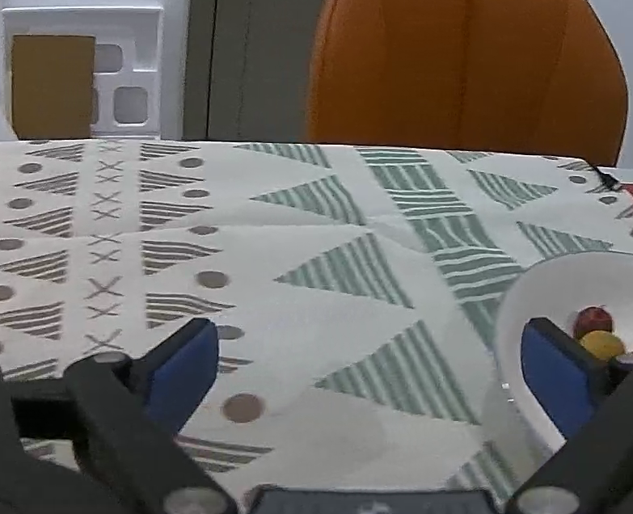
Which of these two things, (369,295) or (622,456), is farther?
(369,295)

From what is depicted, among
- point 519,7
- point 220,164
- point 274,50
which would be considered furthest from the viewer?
point 274,50

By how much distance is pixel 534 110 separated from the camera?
785 mm

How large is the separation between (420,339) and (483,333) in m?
0.040

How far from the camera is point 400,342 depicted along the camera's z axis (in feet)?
1.044

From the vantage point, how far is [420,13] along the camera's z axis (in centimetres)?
69.3

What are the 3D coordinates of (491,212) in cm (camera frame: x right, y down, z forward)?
(12.9, -3.1, 43.5)

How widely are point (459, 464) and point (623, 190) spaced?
0.342 metres

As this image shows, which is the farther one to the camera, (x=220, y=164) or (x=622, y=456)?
(x=220, y=164)

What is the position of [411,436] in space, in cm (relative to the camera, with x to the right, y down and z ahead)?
(4.2, 8.3, 26.7)

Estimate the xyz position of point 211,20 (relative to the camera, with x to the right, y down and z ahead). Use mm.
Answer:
(-294, -629, 1534)

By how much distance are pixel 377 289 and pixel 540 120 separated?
1.829ft

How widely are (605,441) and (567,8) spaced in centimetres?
82.2

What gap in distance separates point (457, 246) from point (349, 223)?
73 mm

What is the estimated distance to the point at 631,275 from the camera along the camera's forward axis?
0.337 meters

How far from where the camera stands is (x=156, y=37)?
1.515m

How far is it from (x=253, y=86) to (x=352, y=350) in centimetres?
146.7

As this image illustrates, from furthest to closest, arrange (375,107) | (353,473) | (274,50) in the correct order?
(274,50) → (375,107) → (353,473)

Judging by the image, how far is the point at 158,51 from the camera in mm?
1537

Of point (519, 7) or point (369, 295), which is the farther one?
point (519, 7)

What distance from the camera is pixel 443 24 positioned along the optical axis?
715 millimetres

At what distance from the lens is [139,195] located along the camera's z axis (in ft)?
1.334

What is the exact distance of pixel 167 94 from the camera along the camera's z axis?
1623mm
